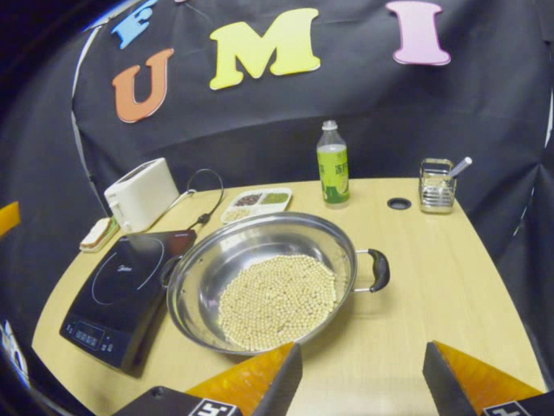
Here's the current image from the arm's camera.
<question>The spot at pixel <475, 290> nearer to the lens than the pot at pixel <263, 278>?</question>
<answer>Yes.</answer>
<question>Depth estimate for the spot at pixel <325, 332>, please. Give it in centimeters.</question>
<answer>29.4 centimeters.</answer>
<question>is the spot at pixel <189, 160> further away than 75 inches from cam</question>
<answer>No.</answer>
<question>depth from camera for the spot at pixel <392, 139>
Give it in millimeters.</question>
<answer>718 millimeters.</answer>
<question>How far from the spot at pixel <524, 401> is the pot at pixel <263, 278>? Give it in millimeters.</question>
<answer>394 millimeters.</answer>
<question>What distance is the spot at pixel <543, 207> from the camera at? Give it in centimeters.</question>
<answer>51.9 centimeters.</answer>
